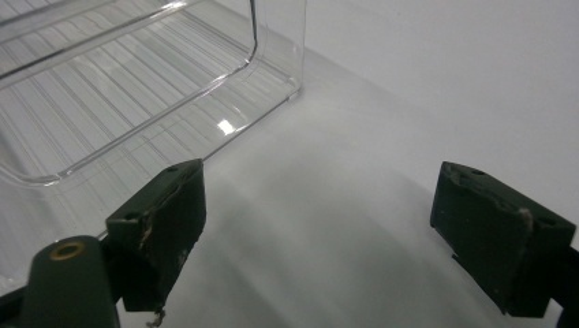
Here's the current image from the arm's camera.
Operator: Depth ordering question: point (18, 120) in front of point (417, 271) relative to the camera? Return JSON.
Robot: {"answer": false}
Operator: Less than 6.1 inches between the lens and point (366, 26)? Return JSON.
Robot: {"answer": false}
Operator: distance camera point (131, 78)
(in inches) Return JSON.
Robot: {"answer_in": 7.2}
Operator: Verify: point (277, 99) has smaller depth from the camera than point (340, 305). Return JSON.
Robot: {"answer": false}
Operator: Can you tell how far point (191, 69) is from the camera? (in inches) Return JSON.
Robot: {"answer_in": 7.4}
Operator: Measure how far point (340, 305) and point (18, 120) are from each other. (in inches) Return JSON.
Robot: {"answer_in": 7.5}
